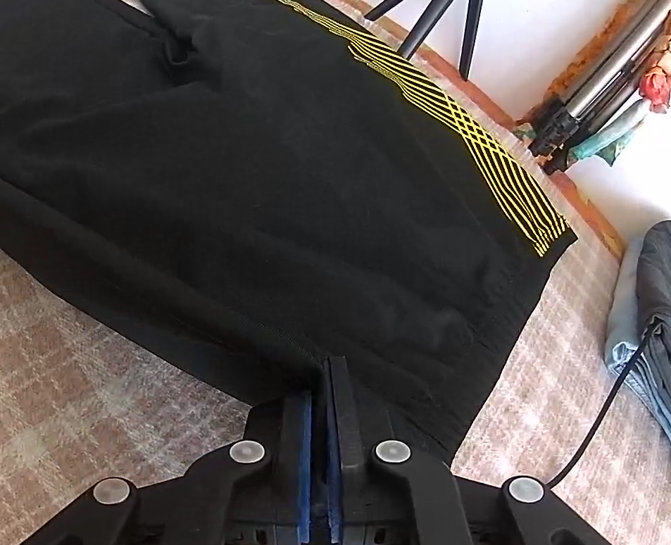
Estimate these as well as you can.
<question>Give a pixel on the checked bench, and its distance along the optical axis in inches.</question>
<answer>I don't see any checked bench in this image.</answer>
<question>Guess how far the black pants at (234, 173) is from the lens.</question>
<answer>8.3 inches.</answer>
